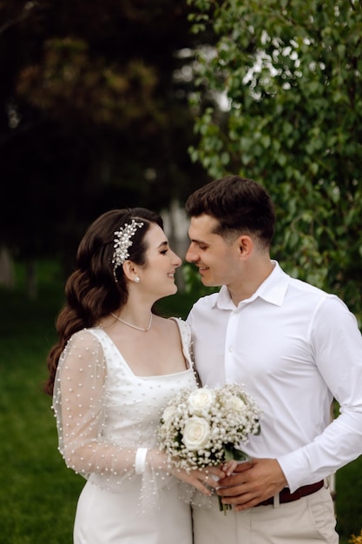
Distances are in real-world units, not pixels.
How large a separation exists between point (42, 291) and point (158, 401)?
24611mm

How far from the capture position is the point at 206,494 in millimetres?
2971

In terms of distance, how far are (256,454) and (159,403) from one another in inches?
17.1

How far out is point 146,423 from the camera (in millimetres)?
3125

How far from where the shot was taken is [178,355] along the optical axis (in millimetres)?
3326

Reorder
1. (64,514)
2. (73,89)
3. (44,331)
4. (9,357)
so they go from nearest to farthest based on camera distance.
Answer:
(64,514) → (73,89) → (9,357) → (44,331)

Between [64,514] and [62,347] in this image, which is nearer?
[62,347]

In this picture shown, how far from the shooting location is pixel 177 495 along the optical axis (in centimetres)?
318

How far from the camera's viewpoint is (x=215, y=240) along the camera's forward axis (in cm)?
308

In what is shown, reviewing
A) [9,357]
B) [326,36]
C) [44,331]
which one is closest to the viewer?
[326,36]

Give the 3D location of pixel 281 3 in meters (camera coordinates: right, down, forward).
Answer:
(0.61, -1.63, 4.73)

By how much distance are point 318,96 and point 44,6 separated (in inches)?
249

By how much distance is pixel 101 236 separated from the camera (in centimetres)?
327

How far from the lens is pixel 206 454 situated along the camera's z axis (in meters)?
2.67

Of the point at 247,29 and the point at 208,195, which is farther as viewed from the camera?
the point at 247,29

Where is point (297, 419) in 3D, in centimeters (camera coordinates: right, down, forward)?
(44, 56, 295)

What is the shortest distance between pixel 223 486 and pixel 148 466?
303 millimetres

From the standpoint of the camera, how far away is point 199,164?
19219 mm

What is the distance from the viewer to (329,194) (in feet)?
16.2

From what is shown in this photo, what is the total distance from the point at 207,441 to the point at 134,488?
613 millimetres

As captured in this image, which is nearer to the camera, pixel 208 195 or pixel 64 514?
pixel 208 195

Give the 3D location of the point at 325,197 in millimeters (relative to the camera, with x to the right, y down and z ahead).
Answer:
(974, -501, 5258)

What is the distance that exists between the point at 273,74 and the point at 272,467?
301 cm
